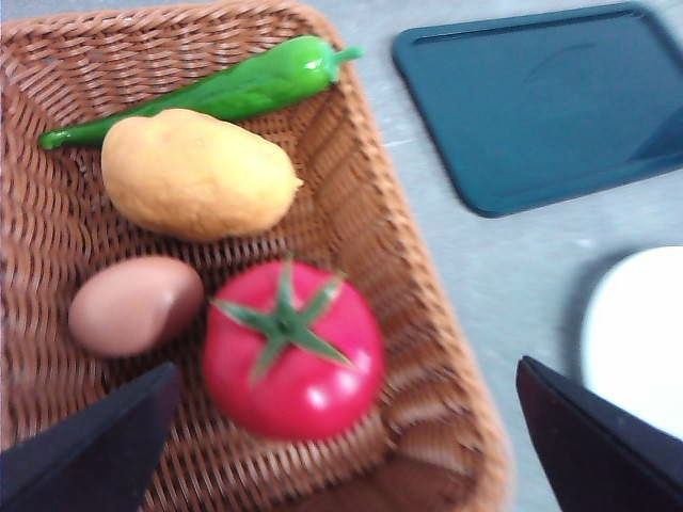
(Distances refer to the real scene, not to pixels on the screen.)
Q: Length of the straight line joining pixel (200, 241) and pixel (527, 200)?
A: 0.218 meters
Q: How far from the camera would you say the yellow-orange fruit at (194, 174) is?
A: 0.232 meters
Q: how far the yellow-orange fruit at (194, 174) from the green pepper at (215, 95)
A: 0.071 meters
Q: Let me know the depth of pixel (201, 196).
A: 0.233 meters
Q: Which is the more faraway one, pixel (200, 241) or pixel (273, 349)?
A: pixel (200, 241)
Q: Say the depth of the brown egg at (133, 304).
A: 0.223 meters
